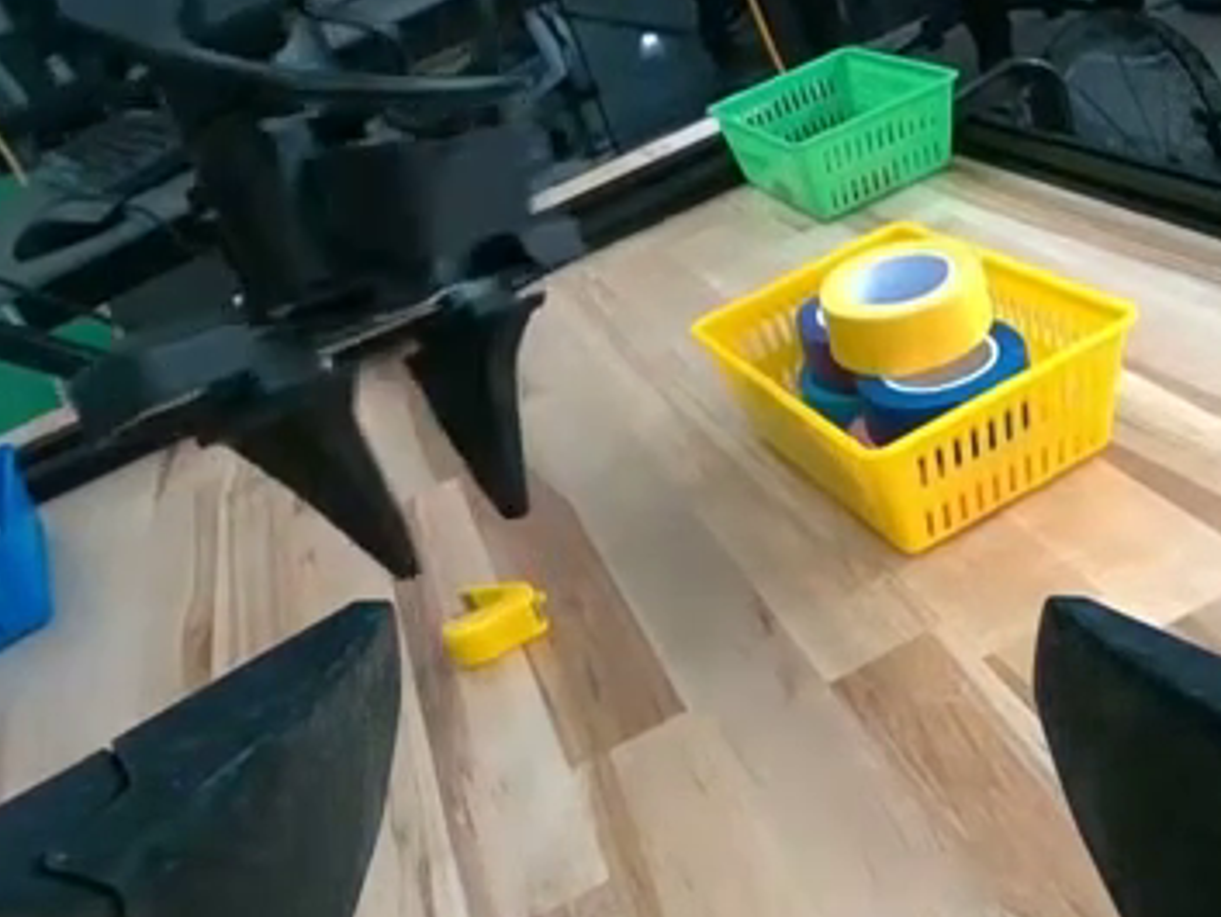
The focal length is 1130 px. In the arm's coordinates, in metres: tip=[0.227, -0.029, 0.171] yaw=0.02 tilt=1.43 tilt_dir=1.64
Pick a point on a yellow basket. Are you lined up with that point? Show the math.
Yellow basket: pixel (994, 423)
Where the gripper would land if lowered vertically: below the image
Offset right in the image ≈ 0.068 m
Offset up in the image ≈ 0.248 m
Image right, in the arm's axes = (cos(yaw), sin(yaw)) = (cos(0.02), sin(0.02)) = (1.000, 0.020)
Image up, in the arm's axes = (-sin(yaw), cos(yaw)) = (-0.020, 1.000)
Move = offset right * image right + offset up * image up = 0.068 * (1.000, 0.020) + 0.248 * (-0.020, 1.000) = (0.063, 0.249) m
Target = tip + move = (0.227, -0.029) + (0.063, 0.249) = (0.290, 0.220) m
Distance to move = sqrt(0.063^2 + 0.249^2) = 0.257 m
Lined up (within 0.02 m)? 0.257 >= 0.02, so no
